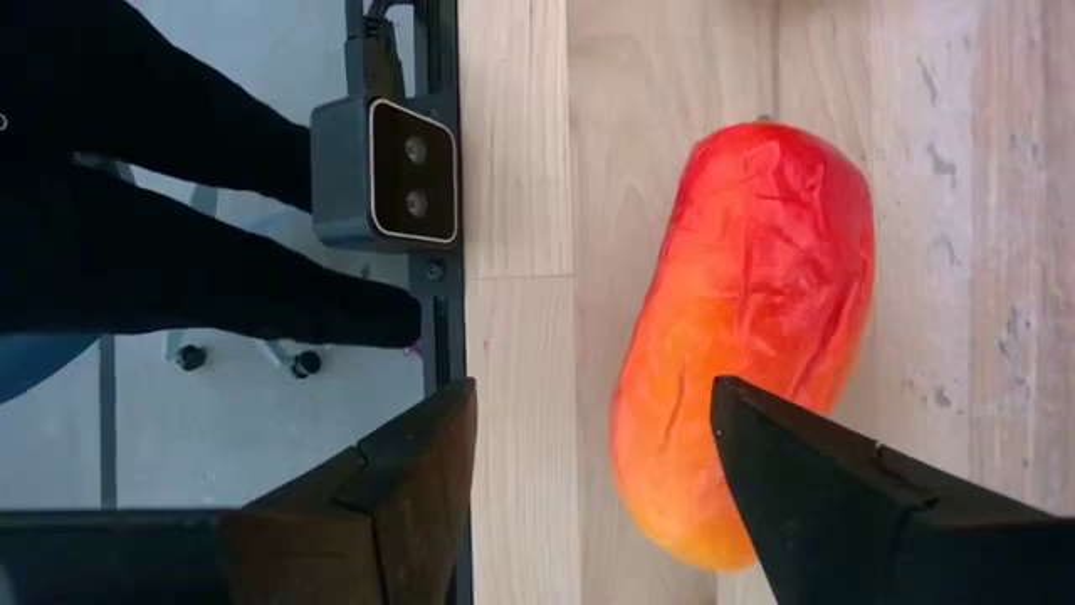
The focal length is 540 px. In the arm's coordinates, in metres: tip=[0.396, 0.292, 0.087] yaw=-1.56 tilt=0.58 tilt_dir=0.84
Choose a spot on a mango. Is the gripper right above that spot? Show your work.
Mango: at (748, 336)
Where the gripper would land: (636, 385)
Offset right in the image ≈ 0.026 m
Offset up in the image ≈ 0.013 m
Image right, in the arm's axes = (cos(yaw), sin(yaw)) = (cos(-1.56), sin(-1.56)) = (0.011, -1.000)
Image up, in the arm's axes = (-sin(yaw), cos(yaw)) = (1.000, 0.011)
Move = offset right × image right + offset up × image up = 0.026 × (0.011, -1.000) + 0.013 × (1.000, 0.011) = (0.013, -0.026) m
Goal = tip + move = (0.396, 0.292) + (0.013, -0.026) = (0.409, 0.266) m
Distance to move = √(0.013² + (-0.026)²) = 0.029 m
Lined up (within 0.02 m)? 0.029 ≥ 0.02, so no
